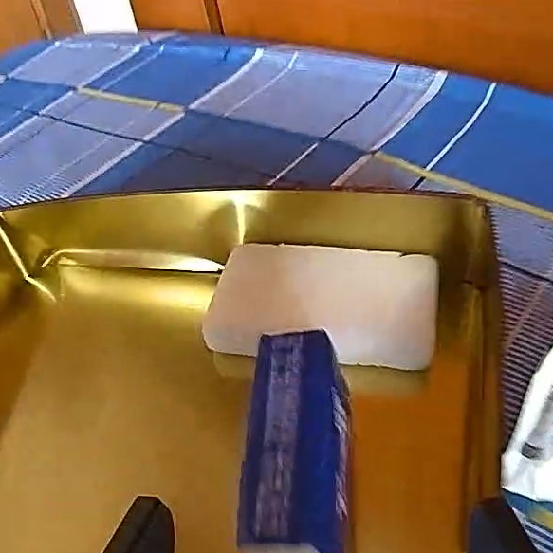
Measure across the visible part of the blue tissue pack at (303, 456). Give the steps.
Real size ≈ 3.0 cm
Endpoints: (244, 456), (347, 457)
Size in pixels = sqrt((347 - 244)^2 + (457 - 456)^2) = 103 px
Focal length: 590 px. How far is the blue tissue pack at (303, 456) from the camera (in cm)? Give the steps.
Distance from the camera = focal length * real size / size in pixels = 590 * 3.0 / 103 = 17.2 cm
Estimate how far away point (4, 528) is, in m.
0.220
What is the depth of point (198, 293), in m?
0.288
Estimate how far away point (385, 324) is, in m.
0.236
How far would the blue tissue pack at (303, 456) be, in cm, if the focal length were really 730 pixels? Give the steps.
Distance from the camera = focal length * real size / size in pixels = 730 * 3.0 / 103 = 21.3 cm
